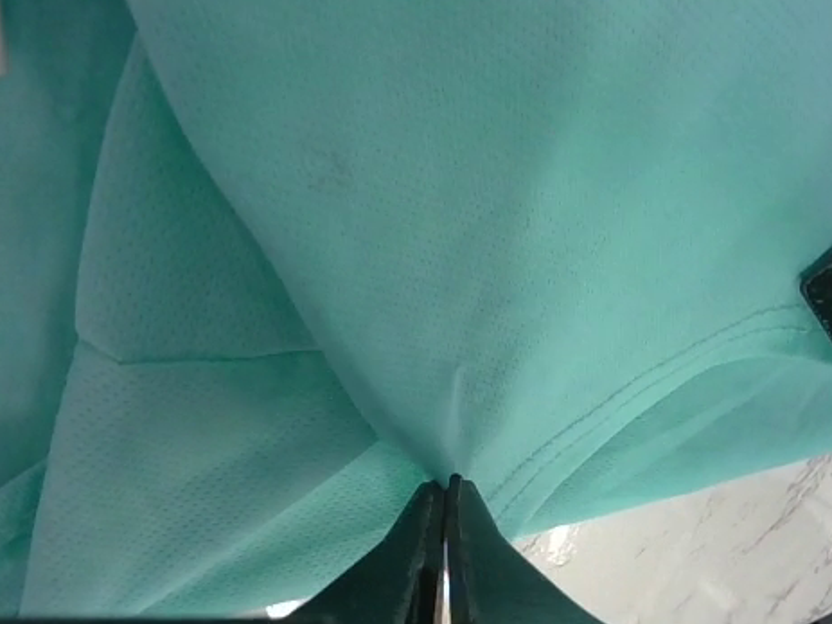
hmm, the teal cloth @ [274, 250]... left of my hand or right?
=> My answer: left.
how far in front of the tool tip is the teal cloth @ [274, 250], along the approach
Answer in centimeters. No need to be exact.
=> 1 centimeter or so.
